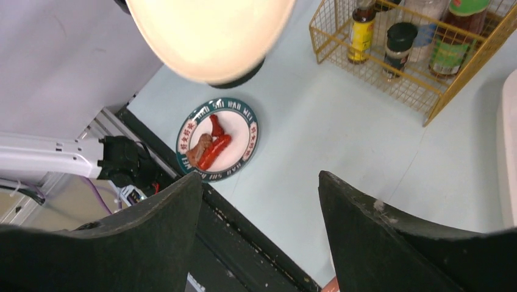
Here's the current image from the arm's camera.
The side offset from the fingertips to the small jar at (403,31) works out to 211 millimeters to the right.
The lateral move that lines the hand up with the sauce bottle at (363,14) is 163 millimeters to the right.
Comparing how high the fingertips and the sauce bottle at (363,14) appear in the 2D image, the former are lower.
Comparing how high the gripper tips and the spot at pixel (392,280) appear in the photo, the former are higher.
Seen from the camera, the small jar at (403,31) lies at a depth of 385 millimeters.
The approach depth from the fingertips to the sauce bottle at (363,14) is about 341 millimeters.
